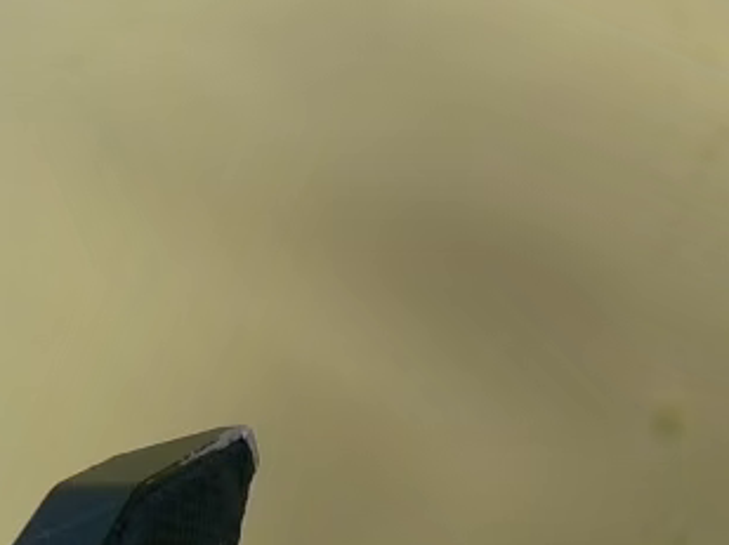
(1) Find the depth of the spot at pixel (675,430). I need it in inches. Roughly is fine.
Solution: about 5 inches
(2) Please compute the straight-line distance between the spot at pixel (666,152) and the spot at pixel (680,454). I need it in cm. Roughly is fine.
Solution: about 6 centimeters
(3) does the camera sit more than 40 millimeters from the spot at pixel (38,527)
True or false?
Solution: true
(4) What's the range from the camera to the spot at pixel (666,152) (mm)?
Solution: about 160 millimeters
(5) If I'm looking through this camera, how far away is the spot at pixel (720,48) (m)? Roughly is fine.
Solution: about 0.17 meters
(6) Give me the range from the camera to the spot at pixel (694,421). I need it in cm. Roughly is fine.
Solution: about 13 centimeters
